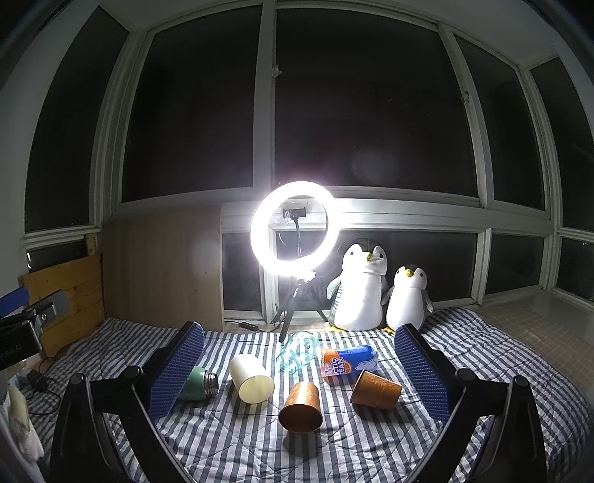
The distance from the camera to point column 259, row 396 is 38.7 centimeters.
When point column 117, row 244 and point column 162, row 357 are compared by camera distance, the farther is point column 117, row 244.
Point column 385, row 333 sits 64.3 centimeters from the camera.
The distance from the camera to point column 390, row 123 is 70.0 centimeters.
The front-to-back separation from point column 320, row 447 back to point column 164, row 163 is 42.9 centimeters.
The estimated distance from point column 320, row 447 to point column 162, row 357 is 34.7 centimeters.
Point column 117, row 244 and point column 164, row 163 sit about 36.1 centimeters from each other.
